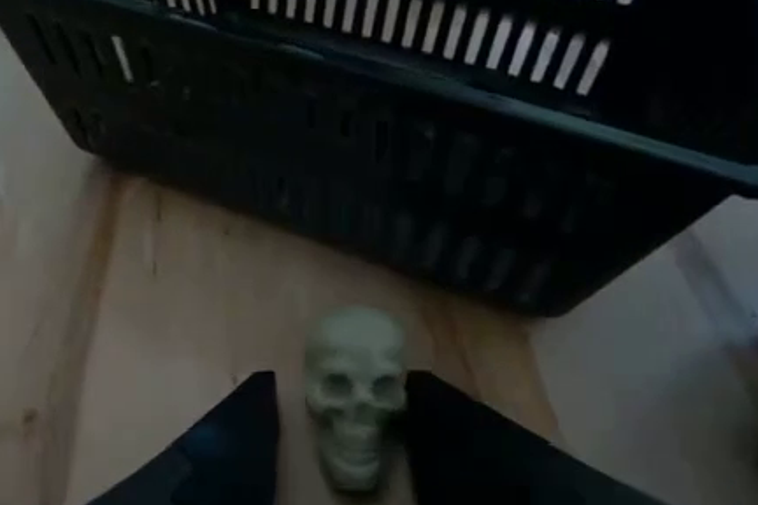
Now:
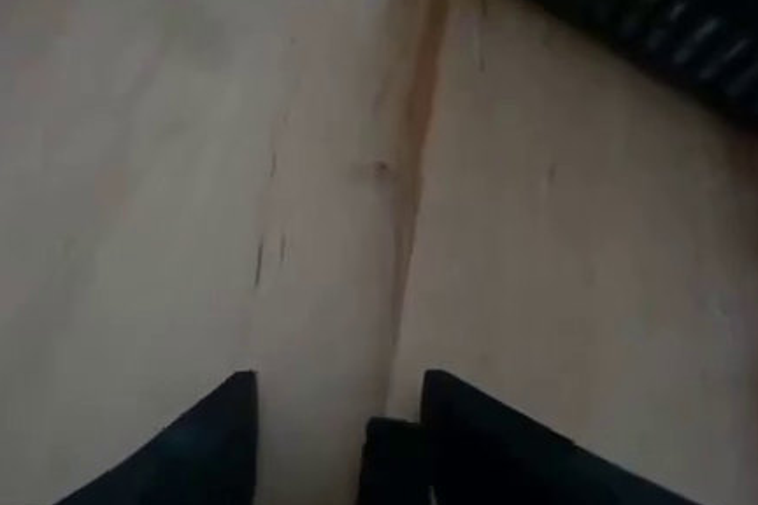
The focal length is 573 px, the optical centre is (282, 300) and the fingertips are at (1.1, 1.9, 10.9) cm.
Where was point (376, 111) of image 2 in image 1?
[31, 346]
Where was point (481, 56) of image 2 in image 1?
[154, 260]
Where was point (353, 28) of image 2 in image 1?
[10, 260]
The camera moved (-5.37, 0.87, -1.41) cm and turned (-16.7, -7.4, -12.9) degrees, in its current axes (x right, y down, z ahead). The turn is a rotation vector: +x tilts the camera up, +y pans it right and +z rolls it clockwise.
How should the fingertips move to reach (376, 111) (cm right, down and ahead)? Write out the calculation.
Match in image 1: (31, 346)
Lens distortion: small
Without the rotation = (31, 346) rotated by (16.7, 7.4, 12.9) degrees = (123, 131)
Parallax in x = 123 - 376 = -253 px
Pixels from centre = 123 - 282 = -159 px
Depth = (focal length × move right - pixels from centre × move ahead) / parallax = (573 × (-5.37) - (-159) × (-1.41)) / (-253) = (-3077.01 - 224.19) / (-253) = -3301.2 / (-253) = 13.0 cm
Right of the camera = (x - centre x) × depth / focal length = (376 - 282) × 13.0 / 573 = 2.1 cm
Down from the camera = (y - centre y) × depth / focal length = (111 - 300) × 13.0 / 573 = -4.3 cm
Offset = (right, down, depth) - fingertips = (2.1, -4.3, 13.0) - (1.1, 1.9, 10.9) = (1.0, -6.2, 2.1) cm
Between the fingers? no
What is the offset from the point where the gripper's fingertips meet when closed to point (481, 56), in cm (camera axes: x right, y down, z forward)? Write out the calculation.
Match in image 1: (154, 260)
Lens distortion: small
Without the rotation = (154, 260) rotated by (16.7, 7.4, 12.9) degrees = (256, 66)
Parallax in x = 256 - 481 = -225 px
Pixels from centre = 256 - 282 = -26 px
Depth = (focal length × move right - pixels from centre × move ahead) / parallax = (573 × (-5.37) - (-26) × (-1.41)) / (-225) = (-3077.01 - 36.66) / (-225) = -3113.67 / (-225) = 13.8 cm
Right of the camera = (x - centre x) × depth / focal length = (481 - 282) × 13.8 / 573 = 4.8 cm
Down from the camera = (y - centre y) × depth / focal length = (56 - 300) × 13.8 / 573 = -5.9 cm
Offset = (right, down, depth) - fingertips = (4.8, -5.9, 13.8) - (1.1, 1.9, 10.9) = (3.7, -7.8, 2.9) cm
Between the fingers? no
